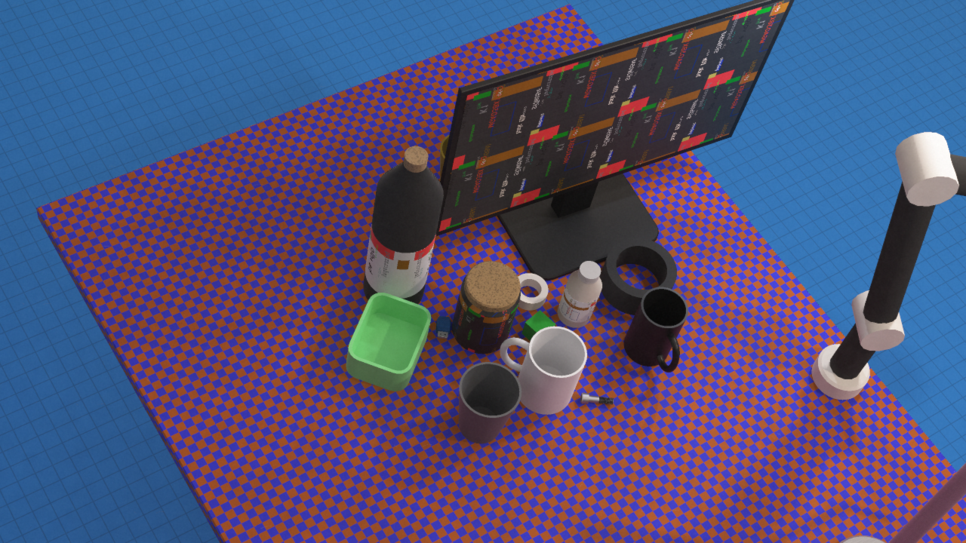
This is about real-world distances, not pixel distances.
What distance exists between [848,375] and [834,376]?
0.021m

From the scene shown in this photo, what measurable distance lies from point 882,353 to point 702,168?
93.7 cm

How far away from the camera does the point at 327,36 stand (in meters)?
3.262

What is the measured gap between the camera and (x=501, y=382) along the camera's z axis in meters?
1.931

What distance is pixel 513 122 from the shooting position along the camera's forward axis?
186.9cm

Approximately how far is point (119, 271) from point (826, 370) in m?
1.011

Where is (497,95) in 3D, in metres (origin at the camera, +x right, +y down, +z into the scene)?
(0.018, -0.220, 1.799)

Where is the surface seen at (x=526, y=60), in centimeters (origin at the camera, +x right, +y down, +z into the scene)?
(7.1, -34.3, 234.8)

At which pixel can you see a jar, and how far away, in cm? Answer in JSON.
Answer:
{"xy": [486, 307], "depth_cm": 193.1}

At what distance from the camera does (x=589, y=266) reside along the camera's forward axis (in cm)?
200.0

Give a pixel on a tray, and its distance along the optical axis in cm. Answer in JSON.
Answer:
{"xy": [388, 342], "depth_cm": 201.9}

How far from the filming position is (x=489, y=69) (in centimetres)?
232.5

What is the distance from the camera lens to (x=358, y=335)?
1.978 metres

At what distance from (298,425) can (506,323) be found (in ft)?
1.026

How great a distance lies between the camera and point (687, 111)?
2067mm

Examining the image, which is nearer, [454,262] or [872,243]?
[454,262]

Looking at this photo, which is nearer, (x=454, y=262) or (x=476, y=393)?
(x=476, y=393)

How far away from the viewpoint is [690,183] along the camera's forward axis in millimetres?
2256
